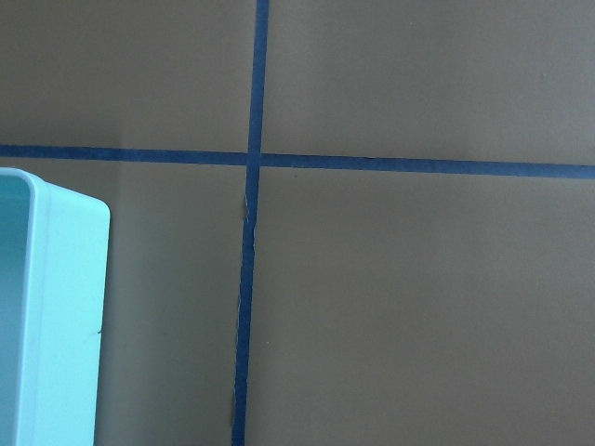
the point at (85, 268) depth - 31 cm
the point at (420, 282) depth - 33 cm
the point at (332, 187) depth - 34 cm
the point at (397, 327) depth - 33 cm
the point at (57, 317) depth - 27 cm
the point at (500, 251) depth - 33 cm
